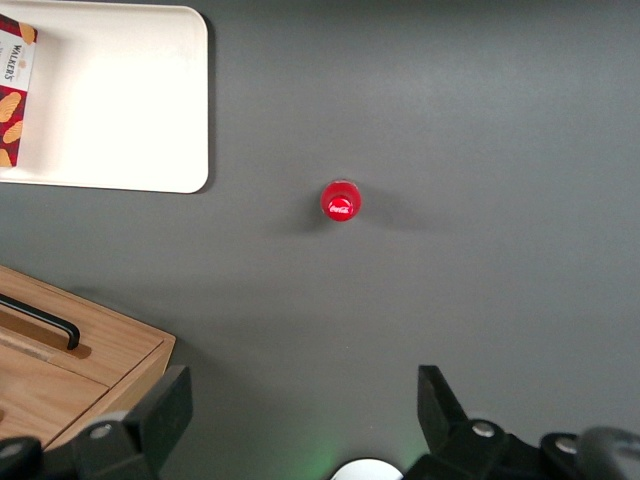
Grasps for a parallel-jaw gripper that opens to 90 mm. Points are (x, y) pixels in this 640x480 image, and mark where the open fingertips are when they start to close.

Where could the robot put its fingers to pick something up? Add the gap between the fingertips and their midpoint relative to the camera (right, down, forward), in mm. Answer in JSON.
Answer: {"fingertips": [[314, 199], [365, 203]], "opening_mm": 59, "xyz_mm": [18, -45, 444]}

